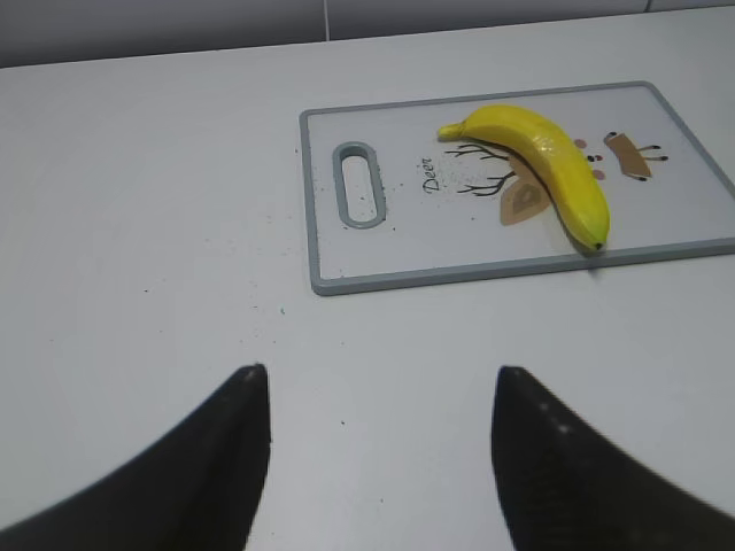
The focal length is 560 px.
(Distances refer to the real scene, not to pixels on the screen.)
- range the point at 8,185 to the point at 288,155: 250 millimetres
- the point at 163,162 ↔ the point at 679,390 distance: 458 millimetres
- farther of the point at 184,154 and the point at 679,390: the point at 184,154
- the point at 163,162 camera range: 526 millimetres
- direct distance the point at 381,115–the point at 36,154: 330 millimetres
